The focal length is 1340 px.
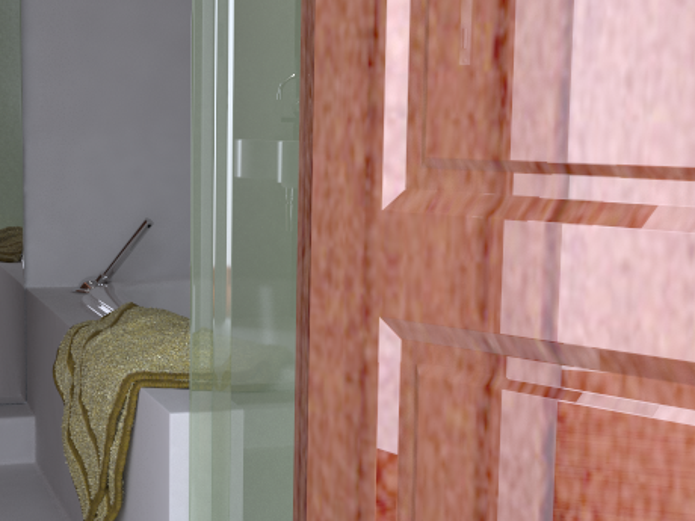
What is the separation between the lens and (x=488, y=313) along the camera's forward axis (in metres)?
1.04

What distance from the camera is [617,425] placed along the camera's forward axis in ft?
3.16

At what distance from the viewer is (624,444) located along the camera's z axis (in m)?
0.96

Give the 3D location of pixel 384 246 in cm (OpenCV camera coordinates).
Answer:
(3, -1, 111)

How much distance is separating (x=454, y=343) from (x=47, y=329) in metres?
2.44

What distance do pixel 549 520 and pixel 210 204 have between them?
1161 mm

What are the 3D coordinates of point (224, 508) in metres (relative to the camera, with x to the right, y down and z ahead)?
(-0.19, 0.38, 2.04)

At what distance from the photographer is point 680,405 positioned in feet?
3.05

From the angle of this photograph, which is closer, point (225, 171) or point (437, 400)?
point (437, 400)

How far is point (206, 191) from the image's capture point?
2072 mm

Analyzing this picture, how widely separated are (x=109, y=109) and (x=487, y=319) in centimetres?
290

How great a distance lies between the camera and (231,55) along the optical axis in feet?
6.44

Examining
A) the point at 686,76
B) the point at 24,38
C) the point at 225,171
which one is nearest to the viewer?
the point at 686,76

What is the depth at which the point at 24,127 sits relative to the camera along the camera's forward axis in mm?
3721

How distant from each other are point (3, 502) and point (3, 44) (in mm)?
1235

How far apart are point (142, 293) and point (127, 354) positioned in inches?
44.0

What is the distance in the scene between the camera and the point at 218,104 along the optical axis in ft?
6.69

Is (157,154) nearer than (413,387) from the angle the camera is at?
No

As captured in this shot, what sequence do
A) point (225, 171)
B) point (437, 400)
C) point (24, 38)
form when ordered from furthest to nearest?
point (24, 38), point (225, 171), point (437, 400)

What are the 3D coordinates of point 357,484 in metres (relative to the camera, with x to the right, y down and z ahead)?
(0.01, 0.19, 1.15)

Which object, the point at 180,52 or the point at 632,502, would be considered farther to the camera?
the point at 180,52

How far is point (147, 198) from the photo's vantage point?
12.6ft

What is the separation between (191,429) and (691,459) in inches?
50.4
